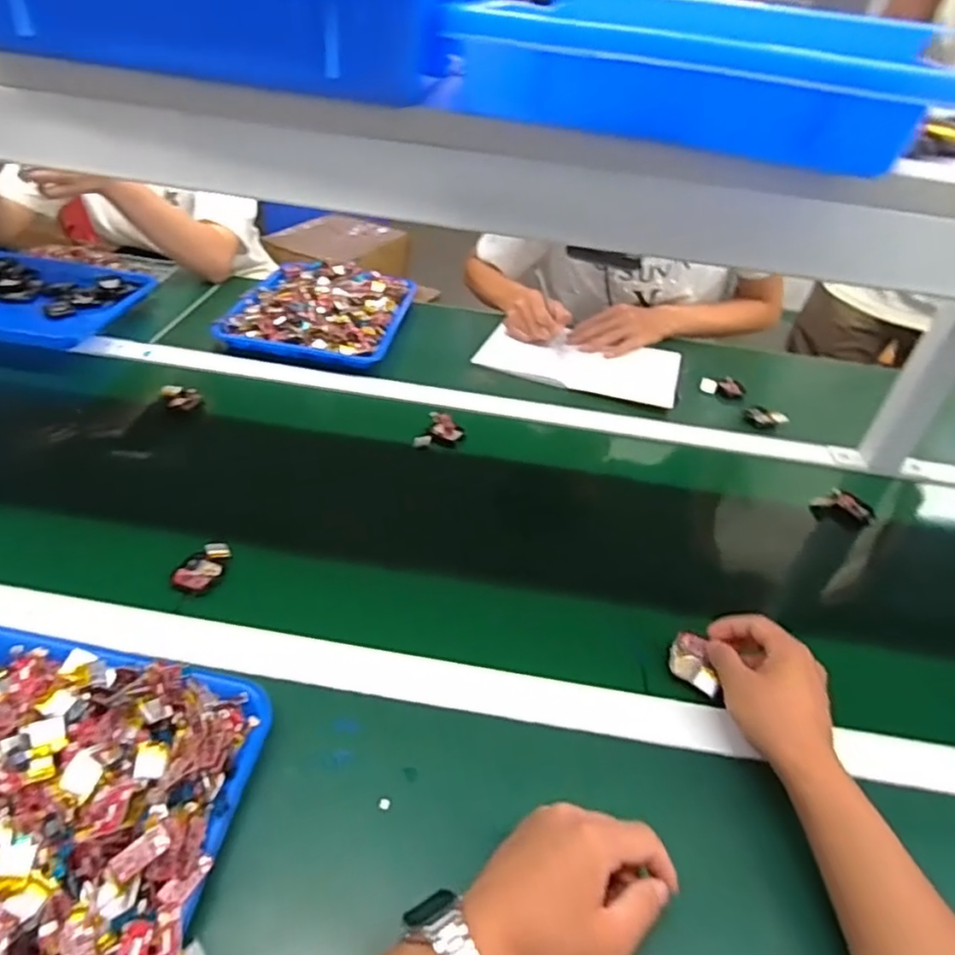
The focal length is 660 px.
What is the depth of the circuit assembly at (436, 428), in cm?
82.0
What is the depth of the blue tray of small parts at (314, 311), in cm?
105.8
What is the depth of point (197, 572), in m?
0.589
